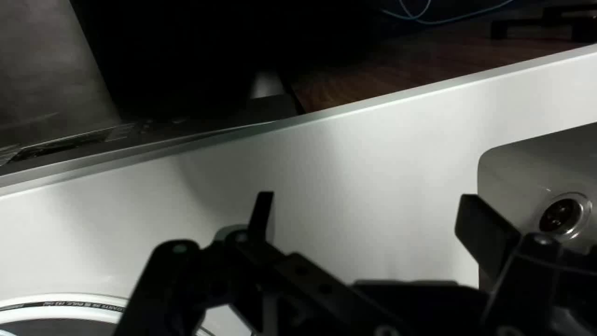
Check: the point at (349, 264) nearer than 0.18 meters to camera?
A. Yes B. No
B
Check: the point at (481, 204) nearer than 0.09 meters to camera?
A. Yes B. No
B
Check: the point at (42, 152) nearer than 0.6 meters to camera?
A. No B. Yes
B
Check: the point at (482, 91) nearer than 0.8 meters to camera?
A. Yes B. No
A
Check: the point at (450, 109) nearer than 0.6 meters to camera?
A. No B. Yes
B
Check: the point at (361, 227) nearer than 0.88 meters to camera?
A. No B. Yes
B
